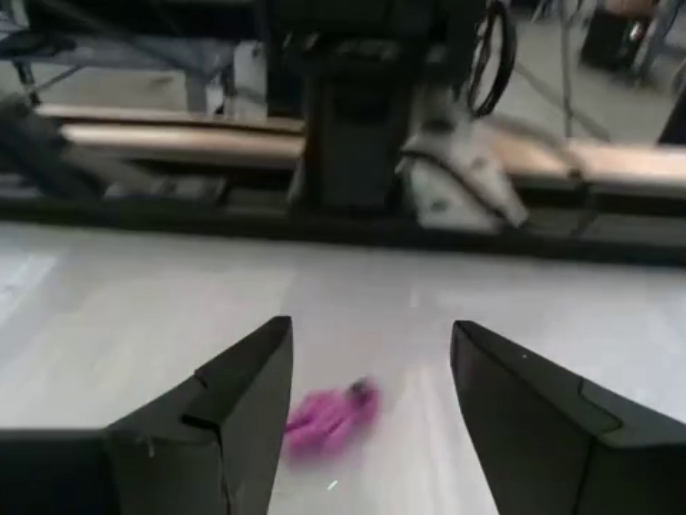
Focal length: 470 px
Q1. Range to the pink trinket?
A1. 15.7 cm.

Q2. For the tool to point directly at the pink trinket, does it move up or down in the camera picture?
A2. Down.

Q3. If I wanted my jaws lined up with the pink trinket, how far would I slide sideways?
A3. 1.2 cm to the left.

